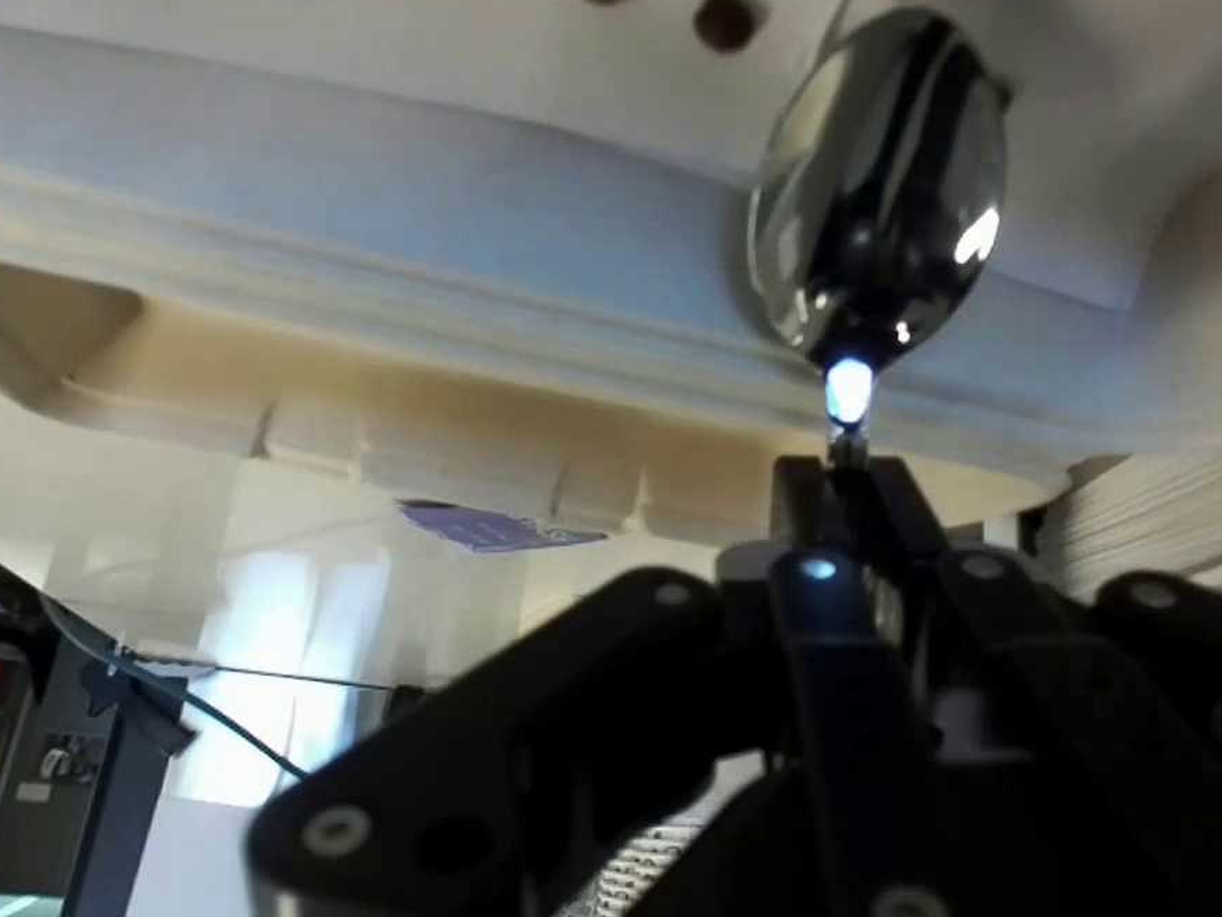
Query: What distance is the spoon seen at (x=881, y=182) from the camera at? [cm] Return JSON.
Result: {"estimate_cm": 13.9}
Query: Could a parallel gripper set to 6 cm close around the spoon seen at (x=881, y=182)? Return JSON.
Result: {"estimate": true}
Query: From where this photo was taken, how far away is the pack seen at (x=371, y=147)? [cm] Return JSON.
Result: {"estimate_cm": 15.4}
